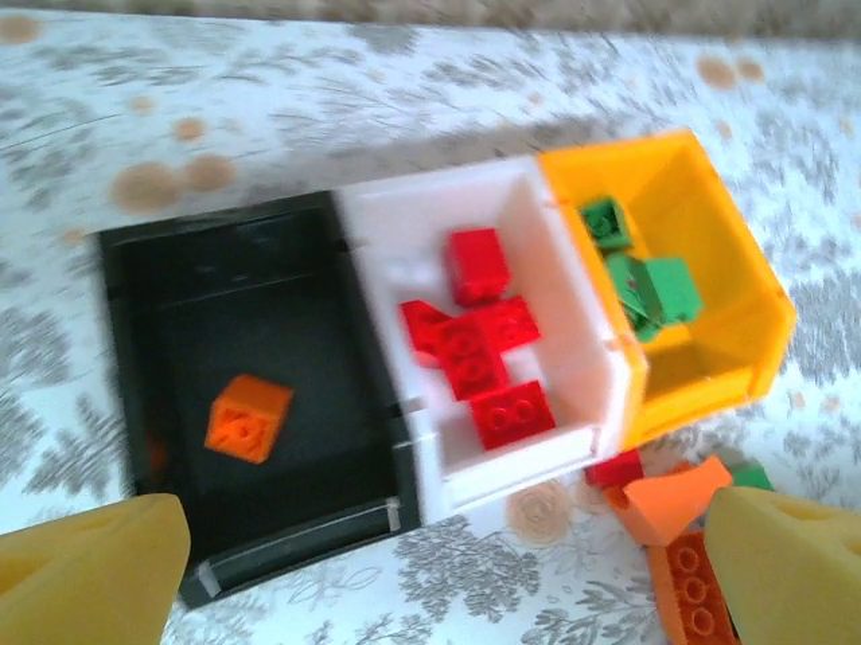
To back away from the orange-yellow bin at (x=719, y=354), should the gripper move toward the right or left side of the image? left
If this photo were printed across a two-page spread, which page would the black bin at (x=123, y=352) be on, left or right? left
